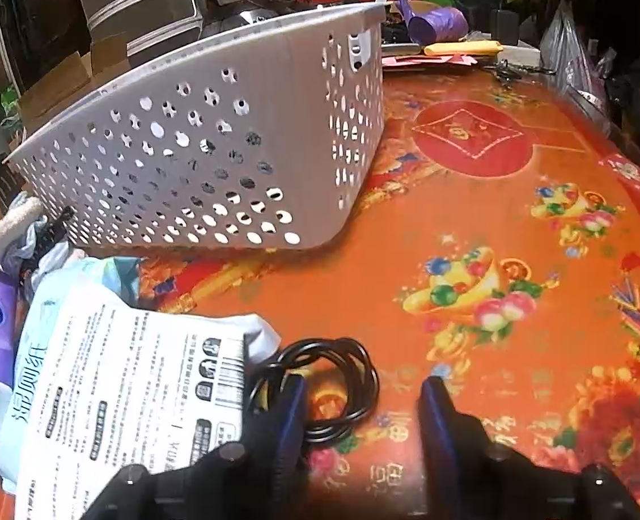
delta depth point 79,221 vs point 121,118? Roughly 0.088m farther from the camera.
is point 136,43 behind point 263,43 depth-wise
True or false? true
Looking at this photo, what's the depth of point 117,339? About 0.130m from the camera.
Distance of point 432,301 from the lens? Roughly 0.161m from the viewpoint.
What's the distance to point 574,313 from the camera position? The camera is 0.136m from point 574,313.
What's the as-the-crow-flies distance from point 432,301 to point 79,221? My estimate is 0.260m.
